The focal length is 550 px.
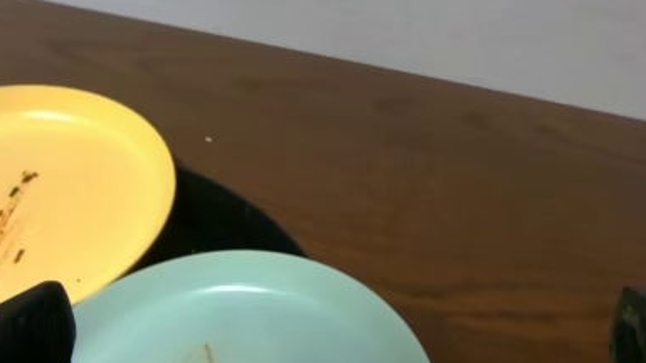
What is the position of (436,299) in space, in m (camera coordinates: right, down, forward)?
(0.069, 0.071, 0.335)

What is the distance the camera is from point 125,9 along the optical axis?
23.73 inches

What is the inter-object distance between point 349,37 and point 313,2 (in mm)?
55

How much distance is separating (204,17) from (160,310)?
41.1 cm

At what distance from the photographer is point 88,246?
307 millimetres

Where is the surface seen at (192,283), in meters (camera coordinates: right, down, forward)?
(-0.066, 0.051, 0.283)

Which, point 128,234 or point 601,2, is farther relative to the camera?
point 601,2

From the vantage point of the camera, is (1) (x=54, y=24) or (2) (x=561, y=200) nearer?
(2) (x=561, y=200)

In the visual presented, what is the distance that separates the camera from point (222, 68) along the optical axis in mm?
551

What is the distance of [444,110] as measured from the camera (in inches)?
21.78

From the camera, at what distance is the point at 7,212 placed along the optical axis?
1.030ft

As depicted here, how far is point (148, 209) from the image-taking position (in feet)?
1.070

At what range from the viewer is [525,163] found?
48.8 centimetres

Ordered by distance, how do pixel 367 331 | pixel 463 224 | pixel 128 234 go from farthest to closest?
1. pixel 463 224
2. pixel 128 234
3. pixel 367 331

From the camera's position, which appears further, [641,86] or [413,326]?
[641,86]

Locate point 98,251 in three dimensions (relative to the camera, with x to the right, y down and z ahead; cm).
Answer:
(-12.3, 3.8, 30.5)

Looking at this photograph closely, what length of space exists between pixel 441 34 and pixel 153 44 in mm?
308

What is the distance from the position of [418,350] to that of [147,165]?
20.3 cm

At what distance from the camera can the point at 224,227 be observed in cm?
34.2

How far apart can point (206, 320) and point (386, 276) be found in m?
0.119

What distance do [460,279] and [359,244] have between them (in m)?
0.068

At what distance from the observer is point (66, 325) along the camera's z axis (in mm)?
98

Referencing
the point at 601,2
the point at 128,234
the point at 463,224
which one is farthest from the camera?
the point at 601,2
